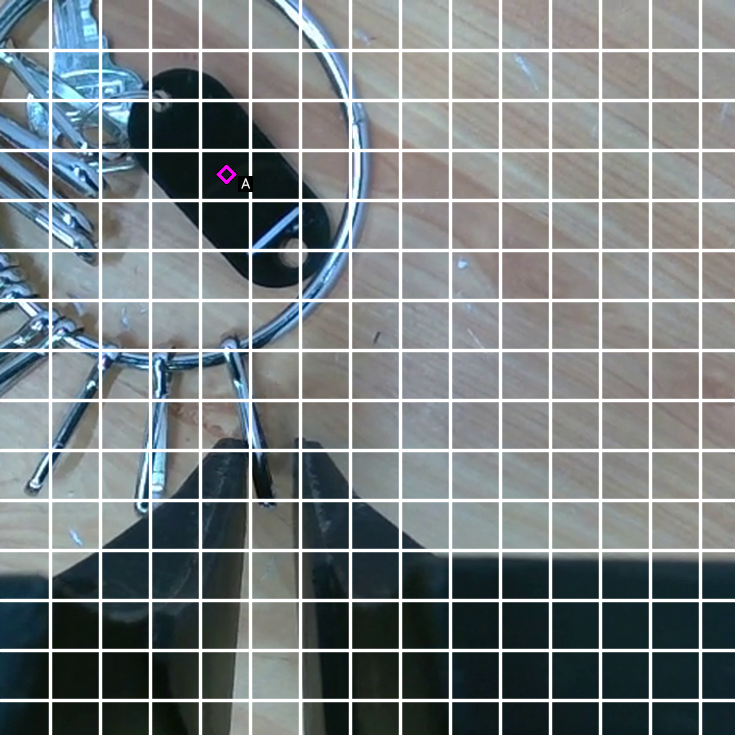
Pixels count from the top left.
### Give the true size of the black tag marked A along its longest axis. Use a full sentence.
End to end, the black tag marked A spans about 0.044 m.

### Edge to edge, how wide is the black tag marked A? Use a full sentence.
Width-wise, the black tag marked A comes in at 0.022 m.

